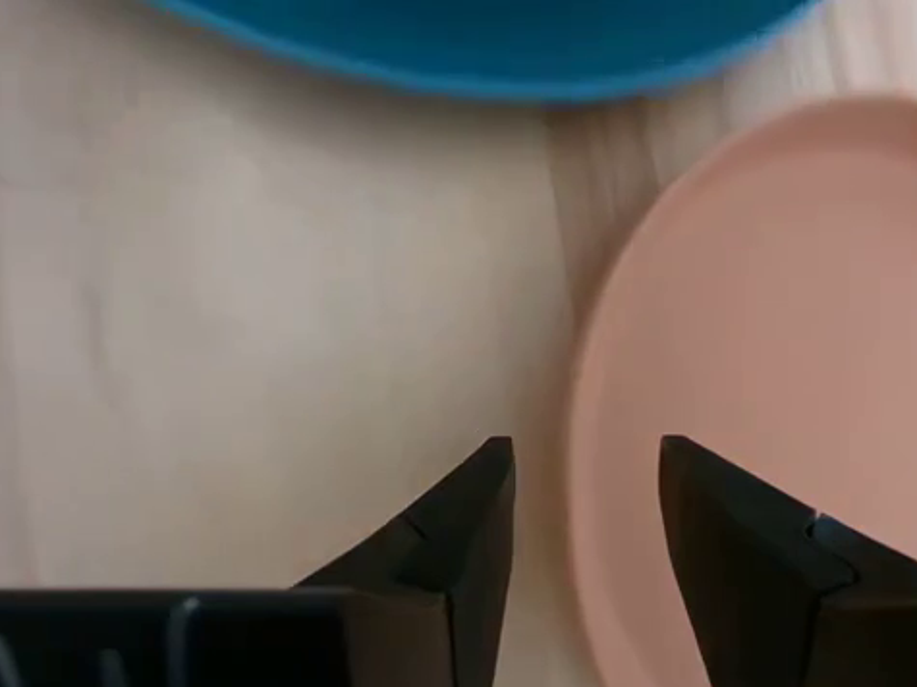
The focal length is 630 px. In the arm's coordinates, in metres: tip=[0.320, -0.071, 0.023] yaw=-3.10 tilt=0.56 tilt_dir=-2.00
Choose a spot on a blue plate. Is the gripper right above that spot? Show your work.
Blue plate: at (487, 49)
Going straight down, the gripper lands at: (542, 451)
Offset right in the picture ~ -0.018 m
Offset up in the picture ~ 0.081 m
Picture right, in the arm's axes = (cos(yaw), sin(yaw)) = (cos(-3.10), sin(-3.10)) = (-0.999, -0.042)
Picture up, in the arm's axes = (-sin(yaw), cos(yaw)) = (0.042, -0.999)
Move = offset right * picture right + offset up * picture up = -0.018 * (-0.999, -0.042) + 0.081 * (0.042, -0.999) = (0.021, -0.080) m
Target = tip + move = (0.320, -0.071) + (0.021, -0.080) = (0.341, -0.151) m
Length of the move = sqrt(0.021**2 + (-0.080)**2) = 0.083 m
Lined up (within 0.02 m)? 0.083 >= 0.02, so no
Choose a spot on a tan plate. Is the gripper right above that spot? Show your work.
Tan plate: at (873, 319)
Going straight down, the gripper lands at: (542, 451)
Offset right in the picture ~ 0.094 m
Offset up in the picture ~ 0.035 m
Picture right, in the arm's axes = (cos(yaw), sin(yaw)) = (cos(-3.10), sin(-3.10)) = (-0.999, -0.042)
Picture up, in the arm's axes = (-sin(yaw), cos(yaw)) = (0.042, -0.999)
Move = offset right * picture right + offset up * picture up = 0.094 * (-0.999, -0.042) + 0.035 * (0.042, -0.999) = (-0.092, -0.039) m
Target = tip + move = (0.320, -0.071) + (-0.092, -0.039) = (0.228, -0.110) m
Length of the move = sqrt((-0.092)**2 + (-0.039)**2) = 0.100 m
Lined up (within 0.02 m)? 0.100 >= 0.02, so no
